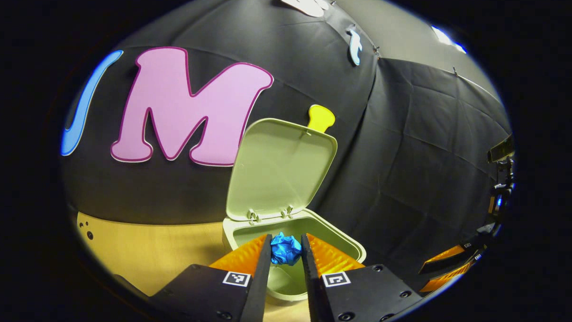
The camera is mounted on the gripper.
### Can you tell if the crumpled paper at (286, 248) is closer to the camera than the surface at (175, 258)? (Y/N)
Y

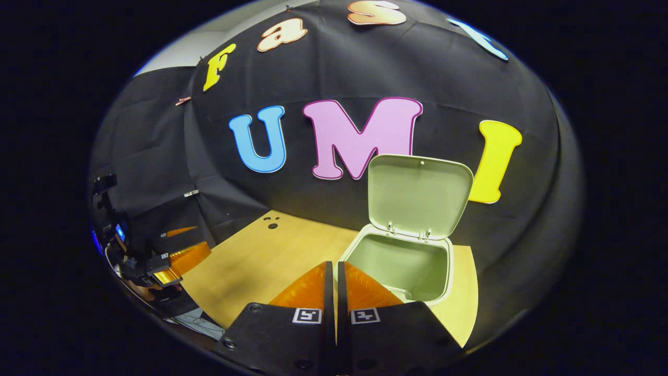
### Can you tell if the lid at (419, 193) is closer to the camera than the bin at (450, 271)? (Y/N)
N

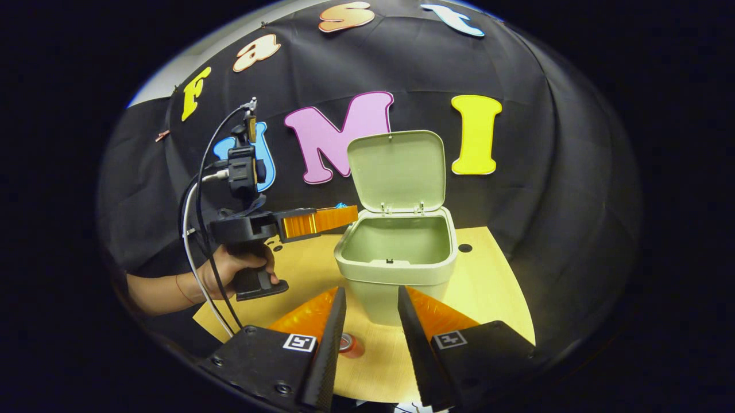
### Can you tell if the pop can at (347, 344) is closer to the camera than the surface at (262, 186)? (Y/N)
Y

